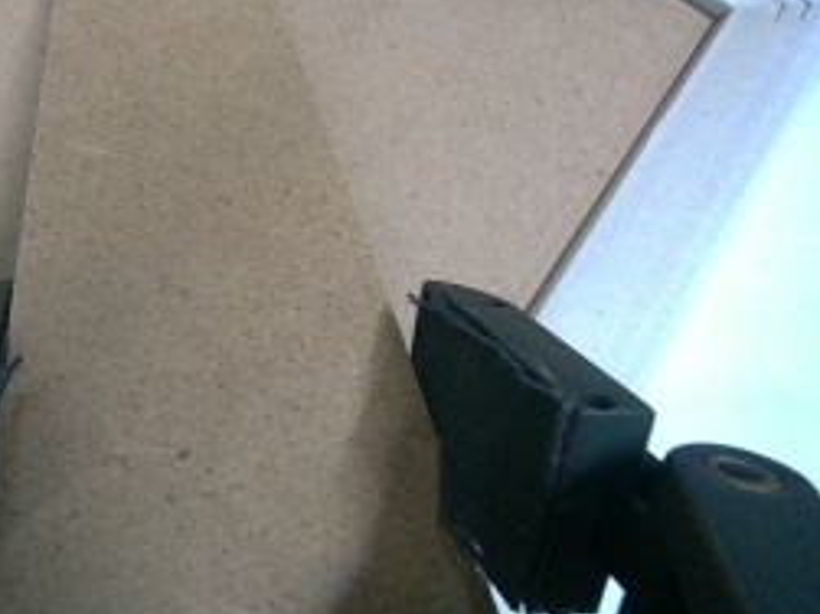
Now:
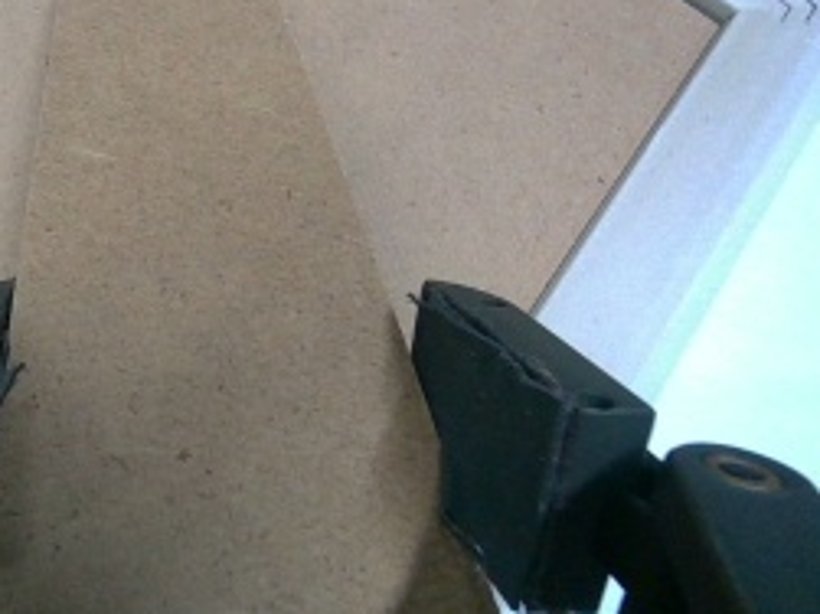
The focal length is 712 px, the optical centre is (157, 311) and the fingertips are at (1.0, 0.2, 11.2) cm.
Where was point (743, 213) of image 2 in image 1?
[743, 206]
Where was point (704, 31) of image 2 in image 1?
[698, 27]
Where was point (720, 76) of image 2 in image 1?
[717, 71]
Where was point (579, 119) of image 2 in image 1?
[579, 112]
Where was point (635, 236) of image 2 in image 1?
[638, 229]
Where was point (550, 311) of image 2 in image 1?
[559, 300]
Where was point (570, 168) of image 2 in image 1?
[570, 160]
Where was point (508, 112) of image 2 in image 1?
[507, 105]
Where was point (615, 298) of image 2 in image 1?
[619, 290]
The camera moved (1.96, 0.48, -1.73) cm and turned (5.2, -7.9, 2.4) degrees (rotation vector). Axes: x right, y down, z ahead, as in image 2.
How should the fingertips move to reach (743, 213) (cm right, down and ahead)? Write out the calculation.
Match in image 1: (743, 206)
Lens distortion: small
Corrected for the turn = (743, 206) rotated by (-5.2, 7.9, -2.4) degrees = (917, 232)
Shift in x = 917 - 743 = 174 px
Pixels from centre = 917 - 157 = 760 px
Depth = (focal length * move right - pixels from centre * move ahead) / shift = (712 * 1.96 - 760 * (-1.73)) / 174 = (1395.52 - (-1314.8)) / 174 = 2710.32 / 174 = 15.6 cm
Right of the camera: about 13.0 cm
Down from the camera: about -2.2 cm
Offset = (right, down, depth) - fingertips = (13.0, -2.2, 15.6) - (1.0, 0.2, 11.2) = (12.0, -2.4, 4.4) cm
Would closing now pinch that exact spot? no
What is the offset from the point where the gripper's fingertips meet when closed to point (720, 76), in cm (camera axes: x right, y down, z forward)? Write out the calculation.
Match in image 1: (717, 71)
Lens distortion: small
Corrected for the turn = (717, 71) rotated by (-5.2, 7.9, -2.4) degrees = (864, 88)
Shift in x = 864 - 720 = 144 px
Pixels from centre = 864 - 157 = 707 px
Depth = (focal length * move right - pixels from centre * move ahead) / shift = (712 * 1.96 - 707 * (-1.73)) / 144 = (1395.52 - (-1223.11)) / 144 = 2618.63 / 144 = 18.2 cm
Right of the camera: about 14.6 cm
Down from the camera: about -6.1 cm
Offset = (right, down, depth) - fingertips = (14.6, -6.1, 18.2) - (1.0, 0.2, 11.2) = (13.6, -6.3, 7.0) cm
Would closing now pinch that exact spot? no
